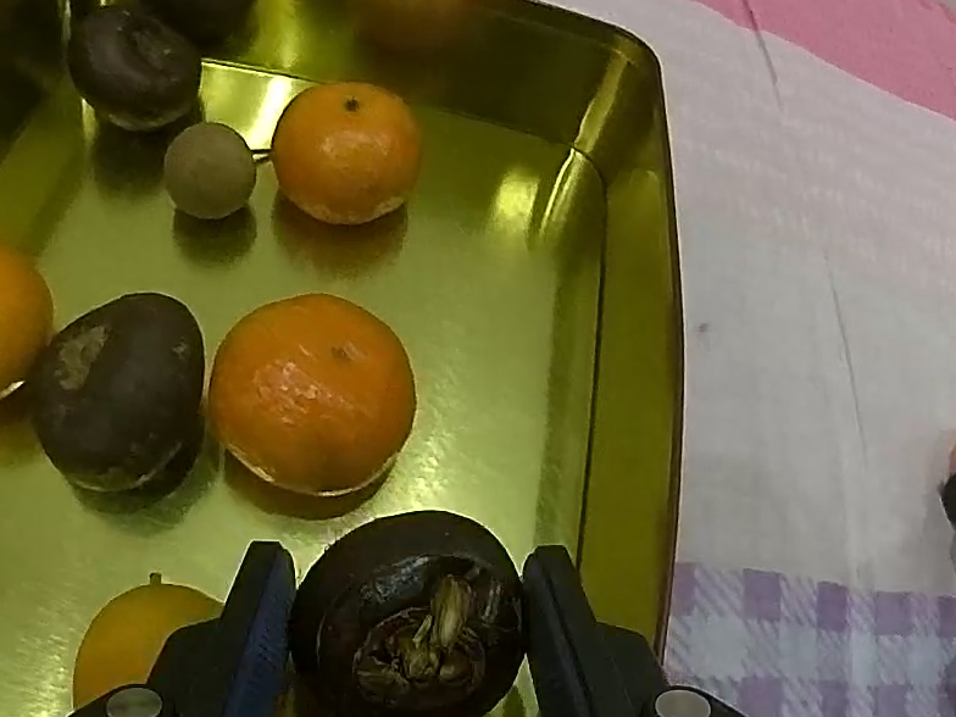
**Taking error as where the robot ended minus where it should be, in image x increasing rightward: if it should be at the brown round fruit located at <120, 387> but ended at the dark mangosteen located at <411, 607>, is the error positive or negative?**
Positive.

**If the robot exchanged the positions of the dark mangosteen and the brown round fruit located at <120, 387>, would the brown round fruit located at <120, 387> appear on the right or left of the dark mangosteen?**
Right.

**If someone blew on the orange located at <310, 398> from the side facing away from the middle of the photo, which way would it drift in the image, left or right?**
Right.

